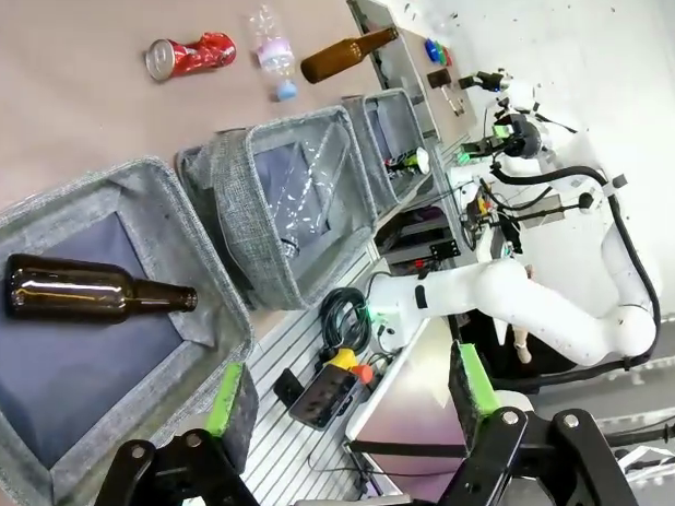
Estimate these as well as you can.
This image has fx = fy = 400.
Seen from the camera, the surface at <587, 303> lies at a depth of 3.10m.
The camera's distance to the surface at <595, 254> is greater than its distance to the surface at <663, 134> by 0.71m.
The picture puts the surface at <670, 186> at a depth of 2.33m.
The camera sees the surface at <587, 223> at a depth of 2.86m.
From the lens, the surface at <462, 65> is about 2.86m away.
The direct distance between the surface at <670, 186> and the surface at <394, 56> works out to 2.50m.
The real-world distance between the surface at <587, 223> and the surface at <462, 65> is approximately 1.67m.
